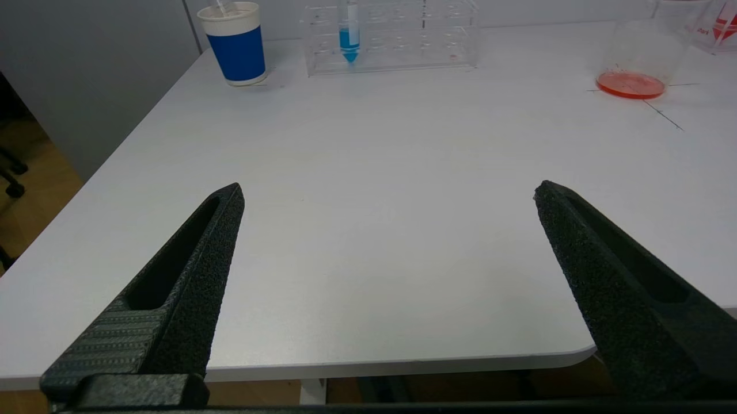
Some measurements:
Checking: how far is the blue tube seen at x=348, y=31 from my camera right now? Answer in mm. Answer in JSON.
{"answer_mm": 512}
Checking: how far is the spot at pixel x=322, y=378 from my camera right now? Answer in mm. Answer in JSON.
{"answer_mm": 228}
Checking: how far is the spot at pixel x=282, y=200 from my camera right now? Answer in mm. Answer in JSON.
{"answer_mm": 328}
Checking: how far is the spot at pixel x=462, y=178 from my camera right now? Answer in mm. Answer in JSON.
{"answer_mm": 336}
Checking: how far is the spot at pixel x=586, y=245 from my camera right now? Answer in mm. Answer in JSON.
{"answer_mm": 94}
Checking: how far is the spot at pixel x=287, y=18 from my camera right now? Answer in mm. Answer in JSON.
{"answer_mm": 657}
